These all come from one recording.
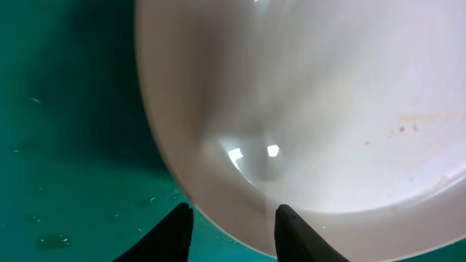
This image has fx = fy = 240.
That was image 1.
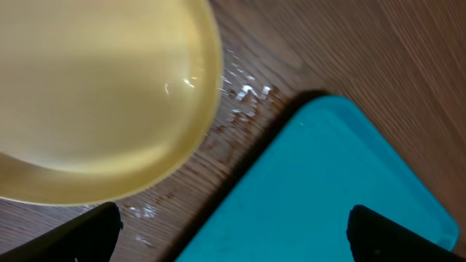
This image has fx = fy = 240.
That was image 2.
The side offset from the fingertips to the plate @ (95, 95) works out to 10.2 centimetres to the left.
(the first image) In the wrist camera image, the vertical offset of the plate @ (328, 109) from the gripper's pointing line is 3.7 centimetres up.
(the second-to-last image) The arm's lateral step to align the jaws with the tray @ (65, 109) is 6.0 centimetres to the left.
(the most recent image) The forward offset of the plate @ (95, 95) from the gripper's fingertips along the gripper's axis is 9.7 centimetres.
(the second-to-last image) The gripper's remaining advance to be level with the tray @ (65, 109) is 0.8 centimetres.
